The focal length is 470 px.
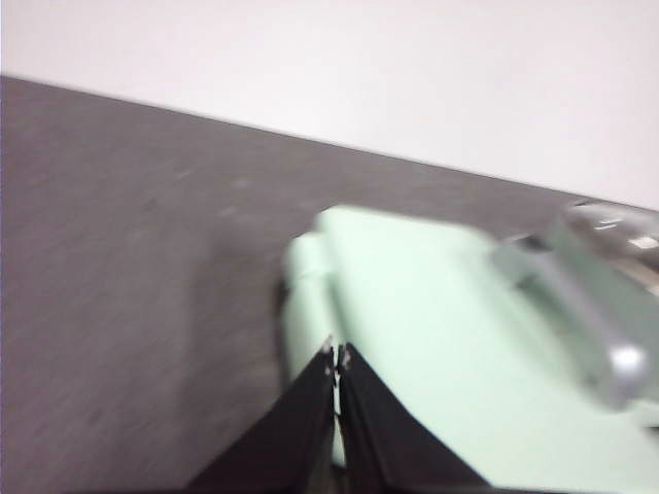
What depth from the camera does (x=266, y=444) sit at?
0.077 metres

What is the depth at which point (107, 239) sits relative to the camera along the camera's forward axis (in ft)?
1.321

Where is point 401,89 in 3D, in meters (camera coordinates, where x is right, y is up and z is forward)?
(0.100, 0.248, 0.733)

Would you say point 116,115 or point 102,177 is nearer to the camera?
point 102,177

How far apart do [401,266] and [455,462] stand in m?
0.270

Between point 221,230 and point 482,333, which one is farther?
point 221,230

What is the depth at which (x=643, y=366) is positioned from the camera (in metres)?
0.260

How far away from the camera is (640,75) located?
2.650ft

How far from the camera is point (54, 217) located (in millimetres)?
405

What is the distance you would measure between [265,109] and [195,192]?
256mm

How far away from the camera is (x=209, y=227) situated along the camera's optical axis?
1.514 ft

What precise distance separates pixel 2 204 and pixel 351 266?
309 millimetres

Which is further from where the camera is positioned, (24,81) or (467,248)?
(24,81)

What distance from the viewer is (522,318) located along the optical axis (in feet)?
1.061

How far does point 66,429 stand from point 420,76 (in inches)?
25.83

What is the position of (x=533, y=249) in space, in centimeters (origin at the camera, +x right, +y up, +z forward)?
(14.1, -0.2, 33.6)

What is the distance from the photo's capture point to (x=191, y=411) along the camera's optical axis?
294 millimetres

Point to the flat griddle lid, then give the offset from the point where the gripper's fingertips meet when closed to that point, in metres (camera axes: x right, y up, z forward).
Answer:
[431,309], offset (0.061, -0.011, 0.182)
